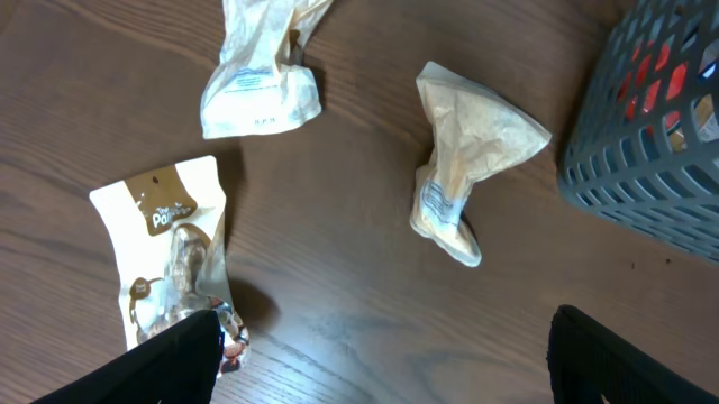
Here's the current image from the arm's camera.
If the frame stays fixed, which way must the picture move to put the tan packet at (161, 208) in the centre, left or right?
right
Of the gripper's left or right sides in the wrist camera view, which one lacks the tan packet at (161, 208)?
right
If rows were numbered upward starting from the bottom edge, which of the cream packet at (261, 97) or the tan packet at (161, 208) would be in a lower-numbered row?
the tan packet
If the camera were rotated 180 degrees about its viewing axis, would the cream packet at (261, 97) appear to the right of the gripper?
yes
